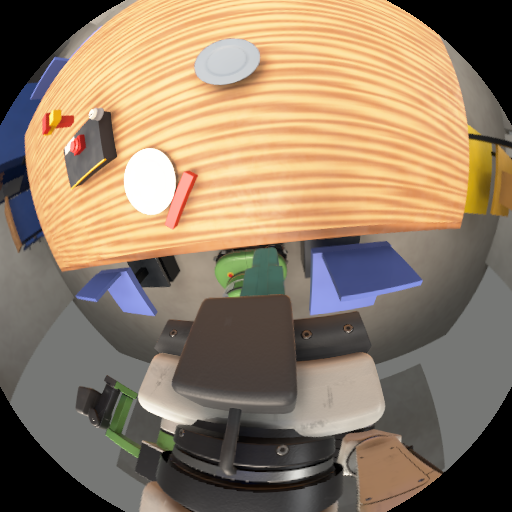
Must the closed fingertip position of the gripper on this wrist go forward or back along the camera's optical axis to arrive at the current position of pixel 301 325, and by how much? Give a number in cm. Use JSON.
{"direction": "back", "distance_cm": 9.1}

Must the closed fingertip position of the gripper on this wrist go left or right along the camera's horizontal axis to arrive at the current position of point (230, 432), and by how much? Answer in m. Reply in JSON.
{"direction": "left", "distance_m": 0.016}

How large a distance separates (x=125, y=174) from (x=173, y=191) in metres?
0.171

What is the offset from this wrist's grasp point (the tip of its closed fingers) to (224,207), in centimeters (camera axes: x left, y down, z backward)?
(8.5, -12.0, -23.7)

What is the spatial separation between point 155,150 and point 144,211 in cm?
16.9

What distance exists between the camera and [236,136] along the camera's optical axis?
0.306 metres

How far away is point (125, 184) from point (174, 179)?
0.170 metres

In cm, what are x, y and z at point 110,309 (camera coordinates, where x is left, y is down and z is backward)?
(271.6, 99.9, -231.7)

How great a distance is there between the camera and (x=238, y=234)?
429mm

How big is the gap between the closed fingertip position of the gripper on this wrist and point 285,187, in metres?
0.261

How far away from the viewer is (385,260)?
569 mm

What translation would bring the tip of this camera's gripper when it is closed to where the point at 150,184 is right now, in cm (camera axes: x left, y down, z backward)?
(28.3, -19.0, -20.6)

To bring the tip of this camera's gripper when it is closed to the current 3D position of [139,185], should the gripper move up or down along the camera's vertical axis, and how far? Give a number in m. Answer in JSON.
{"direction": "up", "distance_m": 0.194}

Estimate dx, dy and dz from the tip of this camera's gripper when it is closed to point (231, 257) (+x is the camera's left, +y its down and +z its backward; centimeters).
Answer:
(17.9, 0.6, -102.5)

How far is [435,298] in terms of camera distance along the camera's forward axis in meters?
1.610

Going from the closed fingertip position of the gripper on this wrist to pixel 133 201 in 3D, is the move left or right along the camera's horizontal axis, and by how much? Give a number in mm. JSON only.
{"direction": "left", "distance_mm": 352}

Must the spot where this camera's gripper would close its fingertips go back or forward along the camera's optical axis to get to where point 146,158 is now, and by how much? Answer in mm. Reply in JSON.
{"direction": "forward", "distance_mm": 164}

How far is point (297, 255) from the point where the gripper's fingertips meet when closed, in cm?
131.0

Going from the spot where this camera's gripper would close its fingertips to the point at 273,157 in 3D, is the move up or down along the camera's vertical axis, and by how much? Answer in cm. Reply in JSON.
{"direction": "up", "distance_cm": 21.4}

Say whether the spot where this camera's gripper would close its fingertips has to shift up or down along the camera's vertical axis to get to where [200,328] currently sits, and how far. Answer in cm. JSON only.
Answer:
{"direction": "down", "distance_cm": 1.7}
